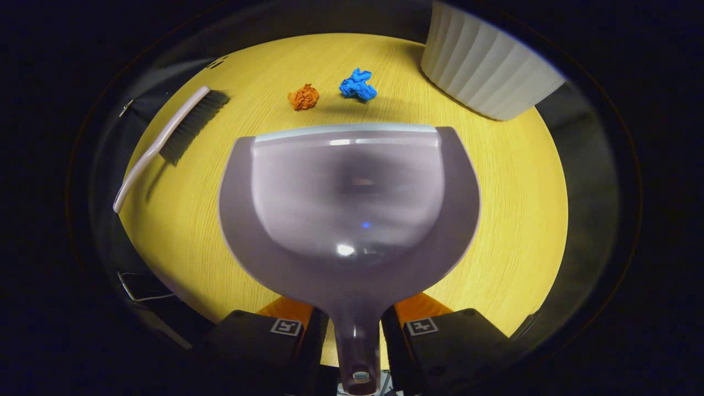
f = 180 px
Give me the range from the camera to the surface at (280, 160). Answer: Maybe 16.0 centimeters.
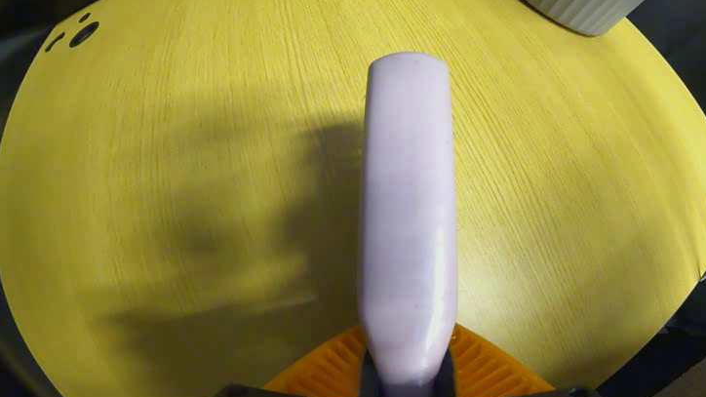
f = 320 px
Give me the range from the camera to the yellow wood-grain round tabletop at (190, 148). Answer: Maybe 18.9 centimeters.
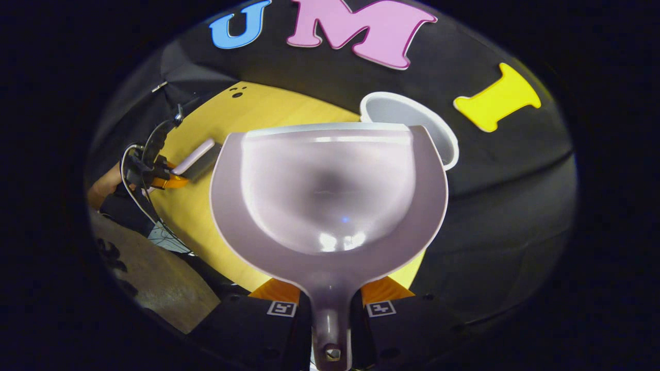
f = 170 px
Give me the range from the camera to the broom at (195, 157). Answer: Maybe 27.1 centimeters.
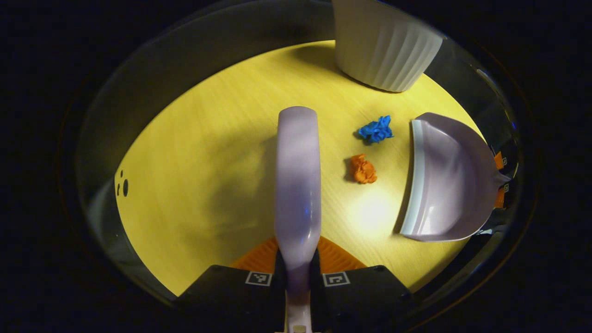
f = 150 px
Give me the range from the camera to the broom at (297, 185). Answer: Maybe 10.1 centimeters.
